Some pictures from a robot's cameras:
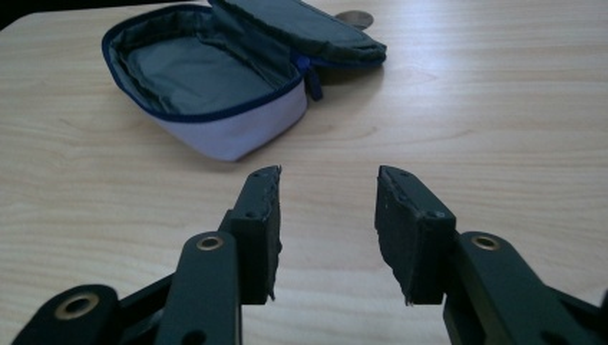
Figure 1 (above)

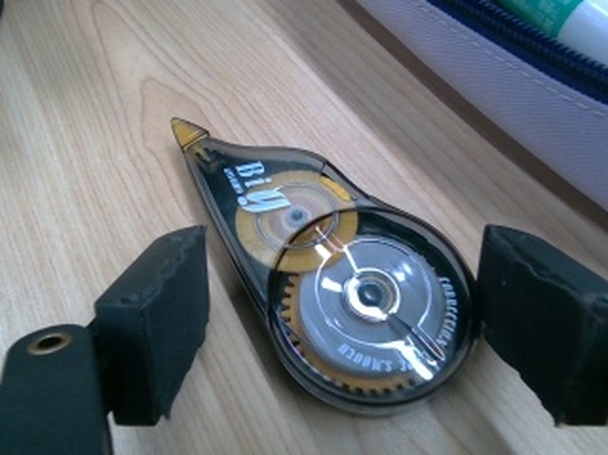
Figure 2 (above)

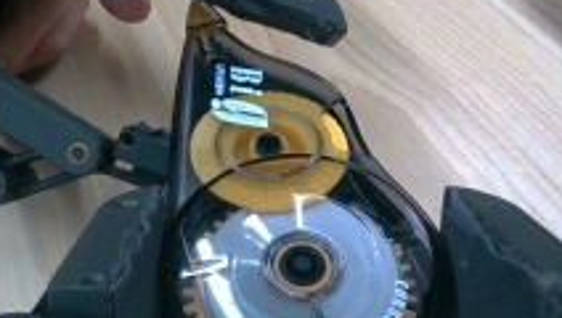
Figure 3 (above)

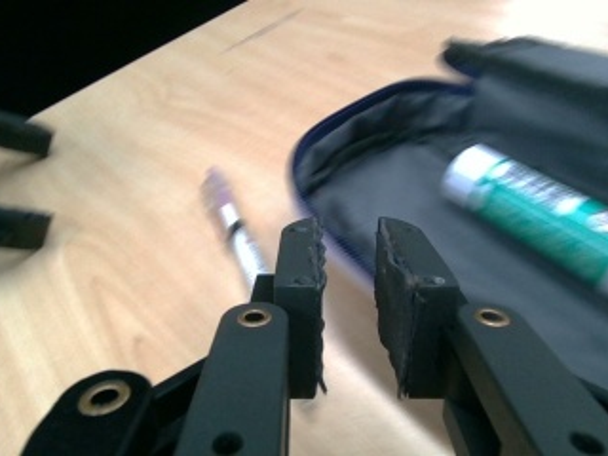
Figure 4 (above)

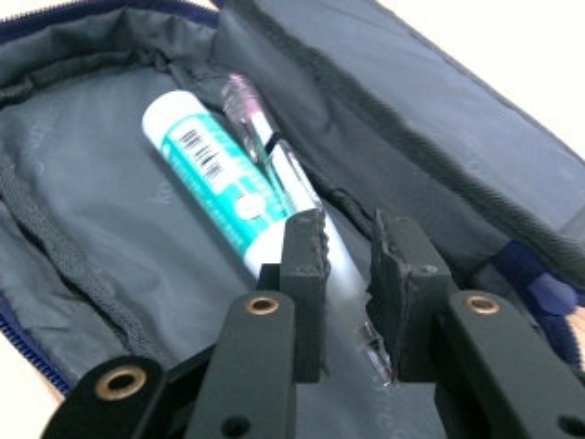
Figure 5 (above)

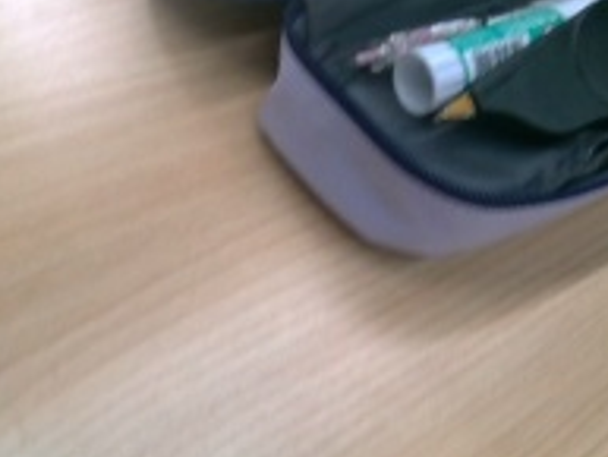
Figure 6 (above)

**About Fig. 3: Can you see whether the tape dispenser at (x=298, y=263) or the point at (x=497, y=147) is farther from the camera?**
point at (x=497, y=147)

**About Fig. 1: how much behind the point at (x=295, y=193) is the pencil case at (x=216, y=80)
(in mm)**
94

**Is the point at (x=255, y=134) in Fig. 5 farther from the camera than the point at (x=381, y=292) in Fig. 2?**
Yes.

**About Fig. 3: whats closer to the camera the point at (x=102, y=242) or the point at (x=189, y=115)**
point at (x=102, y=242)

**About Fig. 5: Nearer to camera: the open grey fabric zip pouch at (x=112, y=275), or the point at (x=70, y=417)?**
point at (x=70, y=417)

